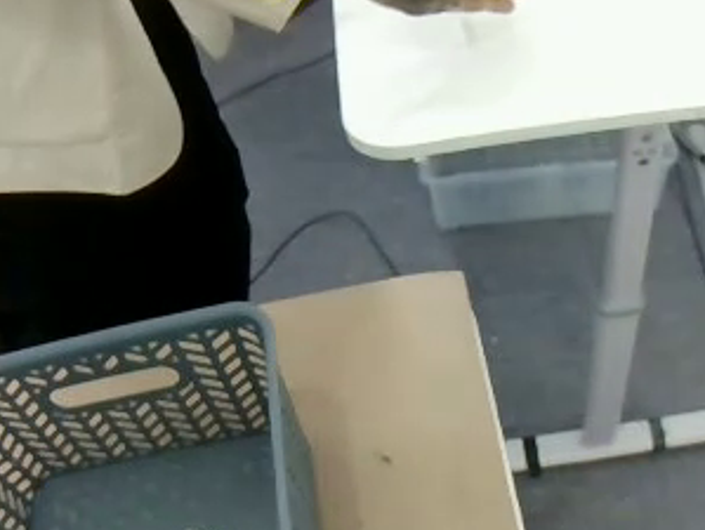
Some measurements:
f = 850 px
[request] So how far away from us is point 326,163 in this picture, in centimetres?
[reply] Depth: 202.0 centimetres.
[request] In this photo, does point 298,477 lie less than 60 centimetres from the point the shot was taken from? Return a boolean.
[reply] True
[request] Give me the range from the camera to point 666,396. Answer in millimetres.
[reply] About 1477 millimetres from the camera.
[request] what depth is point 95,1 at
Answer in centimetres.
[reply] The camera is 61.6 centimetres from point 95,1.
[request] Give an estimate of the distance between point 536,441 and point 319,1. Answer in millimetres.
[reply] 1560 millimetres or so.
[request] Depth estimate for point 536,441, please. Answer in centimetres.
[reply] Maybe 143.6 centimetres.
